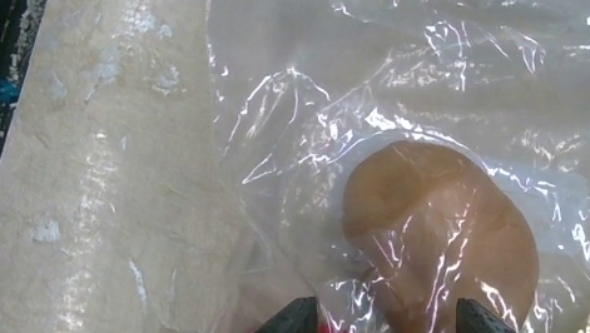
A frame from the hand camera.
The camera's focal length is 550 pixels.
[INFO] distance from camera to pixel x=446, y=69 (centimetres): 24
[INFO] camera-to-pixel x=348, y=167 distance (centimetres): 24
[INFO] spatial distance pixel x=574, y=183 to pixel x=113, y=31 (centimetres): 22
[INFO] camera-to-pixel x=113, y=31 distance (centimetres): 24
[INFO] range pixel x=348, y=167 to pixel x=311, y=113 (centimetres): 3
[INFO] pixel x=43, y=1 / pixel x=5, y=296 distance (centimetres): 12
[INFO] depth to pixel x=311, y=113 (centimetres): 24
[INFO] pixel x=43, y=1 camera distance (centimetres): 24
